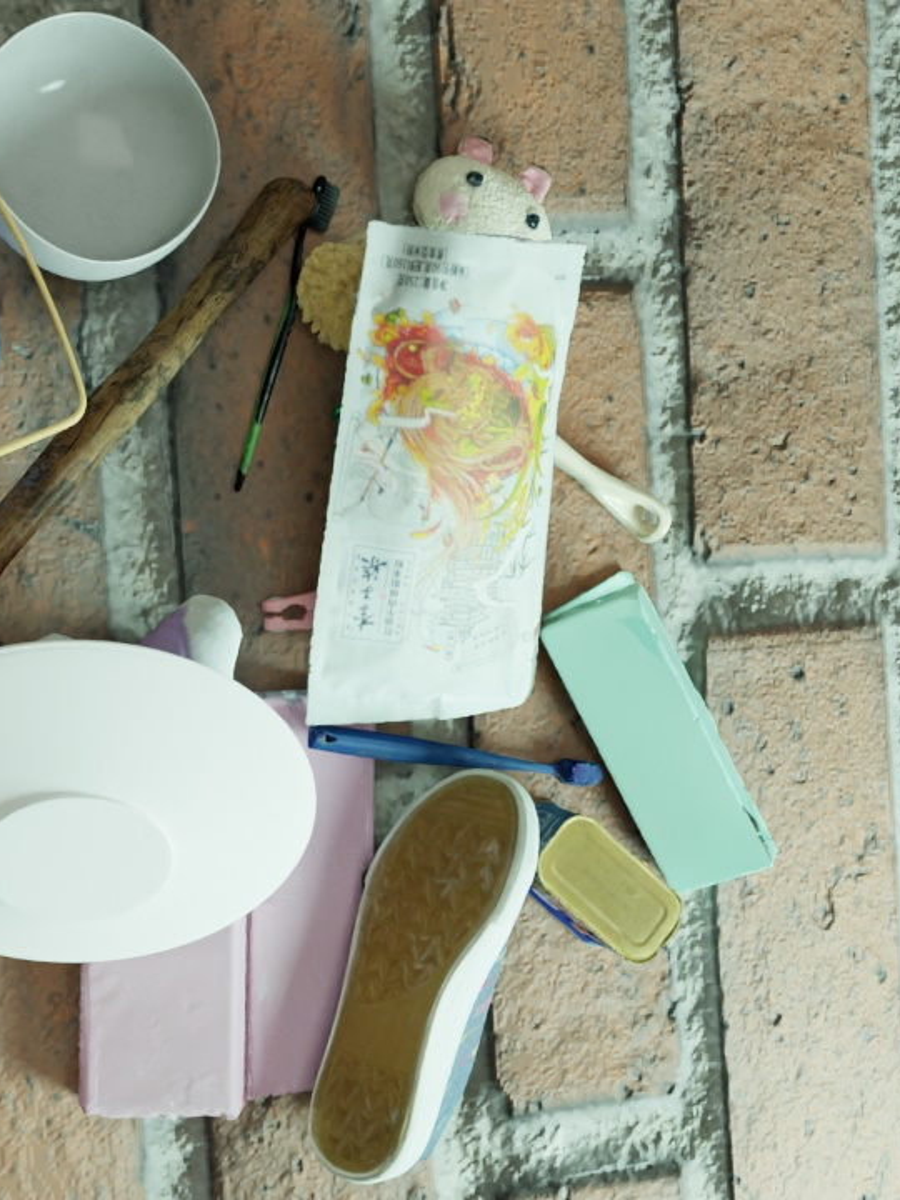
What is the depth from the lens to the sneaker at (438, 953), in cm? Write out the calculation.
Edge pixels: (485, 770), (350, 1180)
Physical span across the line of sight ≈ 24.4 cm
Span in pixels = √((485 - 350)² + (1180 - 770)²) = 432 px
Focal length ≈ 1530 px
Distance from the camera = focal length × physical span / span in pixels = 1530 × 24.4 / 432 = 86.4 cm
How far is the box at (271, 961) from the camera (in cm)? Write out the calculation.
Edge pixels: (312, 752), (222, 1119)
Physical span across the line of sight ≈ 20.8 cm
Span in pixels = √((312 - 222)² + (1119 - 752)²) = 378 px
Distance from the camera = focal length × physical span / span in pixels = 1530 × 20.8 / 378 = 84.2 cm
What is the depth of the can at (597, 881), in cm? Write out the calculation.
Edge pixels: (535, 807), (675, 930)
Physical span across the line of sight ≈ 10.9 cm
Span in pixels = √((675 - 535)² + (930 - 807)²) = 186 px
Distance from the camera = focal length × physical span / span in pixels = 1530 × 10.9 / 186 = 89.7 cm
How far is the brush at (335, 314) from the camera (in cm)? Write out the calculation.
Edge pixels: (318, 248), (655, 542)
Physical span across the line of sight ≈ 25.7 cm
Span in pixels = √((655 - 318)² + (542 - 248)²) = 447 px
Distance from the camera = focal length × physical span / span in pixels = 1530 × 25.7 / 447 = 88.0 cm
